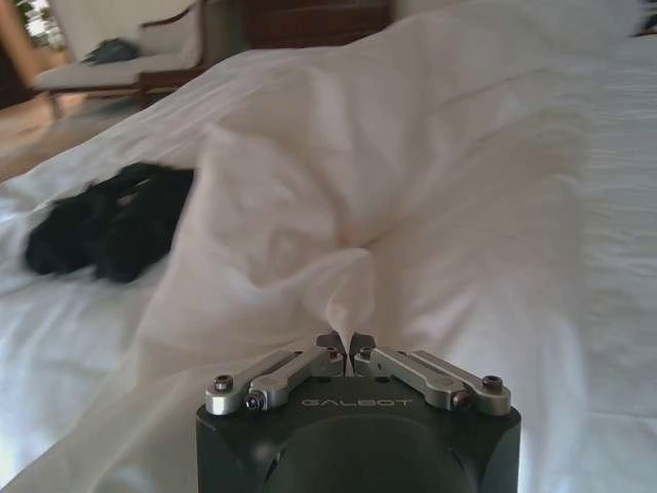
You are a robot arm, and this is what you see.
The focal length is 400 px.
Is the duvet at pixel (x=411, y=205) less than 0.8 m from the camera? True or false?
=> true
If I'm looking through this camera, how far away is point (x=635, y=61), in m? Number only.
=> 1.180
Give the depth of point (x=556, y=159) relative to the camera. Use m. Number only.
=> 0.490
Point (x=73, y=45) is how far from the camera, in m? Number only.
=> 3.888
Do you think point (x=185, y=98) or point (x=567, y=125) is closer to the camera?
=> point (x=567, y=125)
